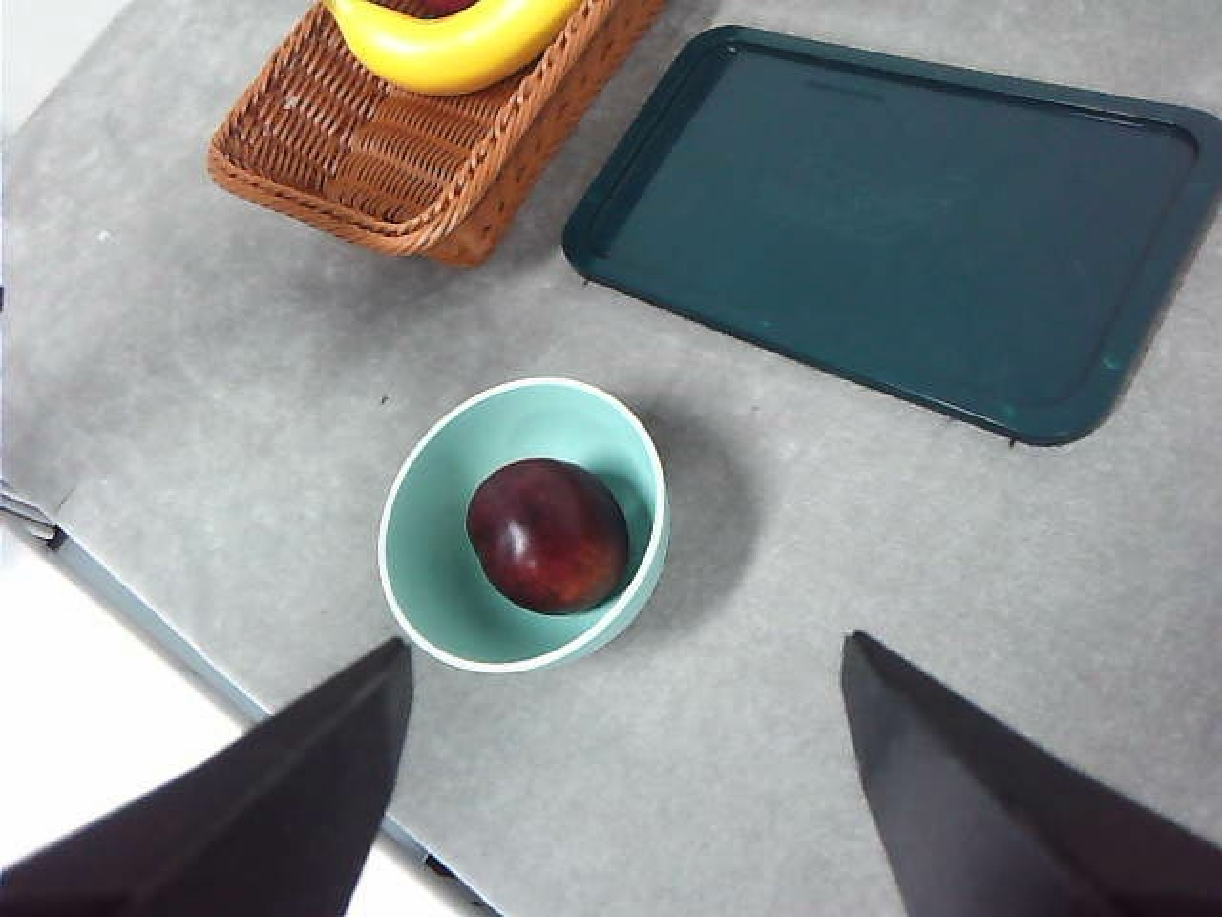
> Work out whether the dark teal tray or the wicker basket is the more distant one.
The wicker basket
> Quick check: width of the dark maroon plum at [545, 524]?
5.9 cm
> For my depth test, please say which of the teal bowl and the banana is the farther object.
The banana
